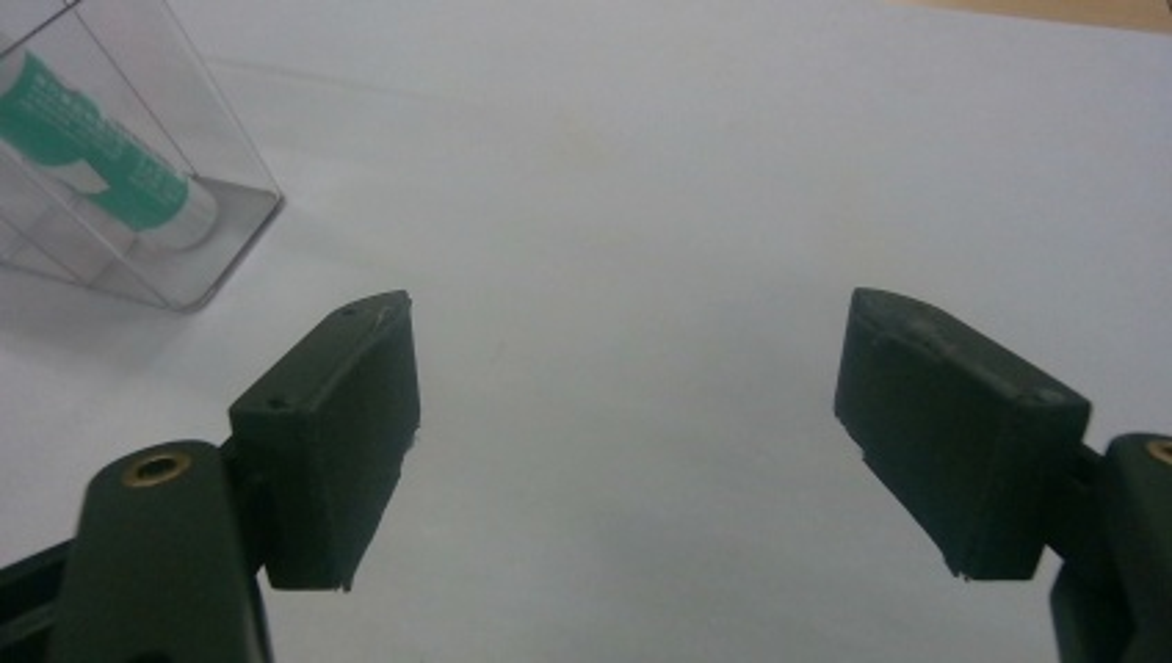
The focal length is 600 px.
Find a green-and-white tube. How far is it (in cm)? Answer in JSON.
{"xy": [78, 145], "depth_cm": 15.7}
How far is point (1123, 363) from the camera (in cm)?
17.8
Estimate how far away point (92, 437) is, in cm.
17.5
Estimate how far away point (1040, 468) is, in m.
0.070
